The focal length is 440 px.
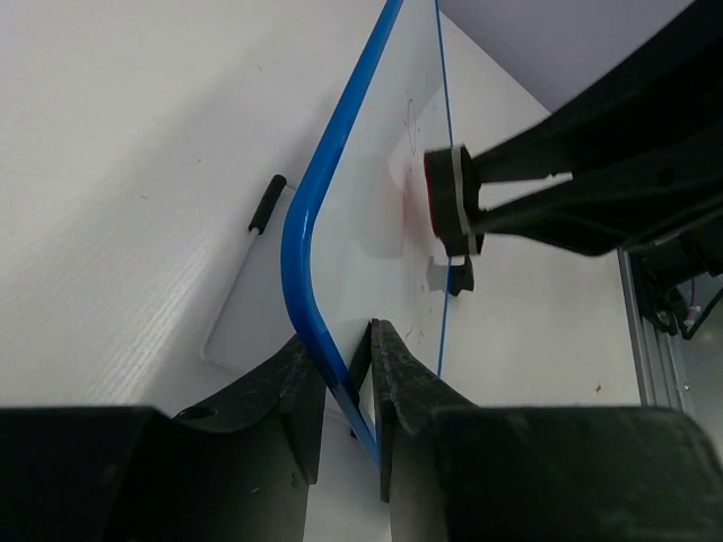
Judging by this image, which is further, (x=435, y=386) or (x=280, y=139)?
(x=280, y=139)

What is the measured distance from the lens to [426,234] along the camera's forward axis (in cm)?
26.4

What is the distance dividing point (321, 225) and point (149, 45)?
0.927 feet

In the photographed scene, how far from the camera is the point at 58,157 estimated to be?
240mm

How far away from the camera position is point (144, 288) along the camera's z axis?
233mm

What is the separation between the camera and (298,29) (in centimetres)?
43.6

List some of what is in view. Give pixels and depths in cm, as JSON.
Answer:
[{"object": "black cap", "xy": [266, 203], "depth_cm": 30.3}]

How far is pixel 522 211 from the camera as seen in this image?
0.20m

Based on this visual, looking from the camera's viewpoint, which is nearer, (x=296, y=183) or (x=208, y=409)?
(x=208, y=409)

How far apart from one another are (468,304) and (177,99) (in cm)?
27.4

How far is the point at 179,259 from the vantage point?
25.2 centimetres

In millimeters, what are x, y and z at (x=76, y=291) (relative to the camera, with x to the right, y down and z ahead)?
(-141, 7, 213)

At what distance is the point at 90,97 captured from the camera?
0.27m

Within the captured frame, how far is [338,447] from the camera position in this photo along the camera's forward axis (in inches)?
4.58

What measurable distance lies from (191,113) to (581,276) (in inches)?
17.97

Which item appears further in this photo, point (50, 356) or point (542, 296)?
point (542, 296)

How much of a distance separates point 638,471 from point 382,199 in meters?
0.16

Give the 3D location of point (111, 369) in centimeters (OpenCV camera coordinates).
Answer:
(-11.9, 4.4, 20.6)
